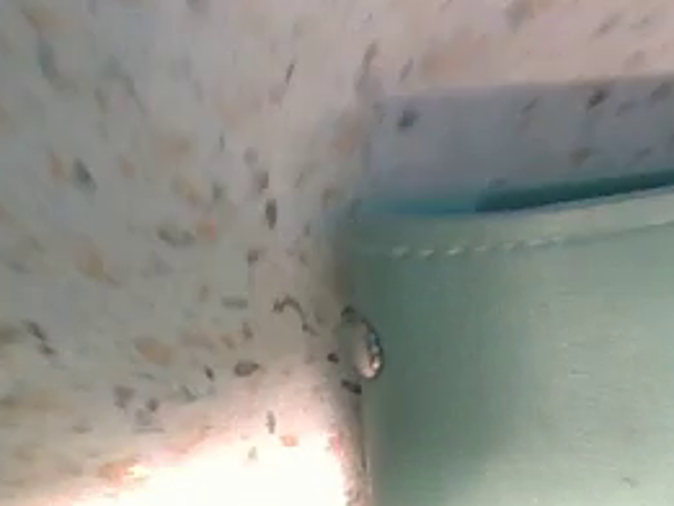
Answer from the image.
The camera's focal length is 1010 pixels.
In the real scene, pixel x=161, y=76 and pixel x=628, y=416 are separated by 6.6 cm, point to point.
Along the camera's viewing axis, pixel x=515, y=264 is 11.0 cm out.
Looking through the camera, pixel x=628, y=416 is about 11.7 cm away.
Pixel x=47, y=58 and pixel x=401, y=16 are 3.9 cm apart.
Pixel x=161, y=76 has a depth from the camera of 11.1 cm.
Straight-line distance, pixel x=125, y=484 to pixel x=515, y=264: 5.2 cm.
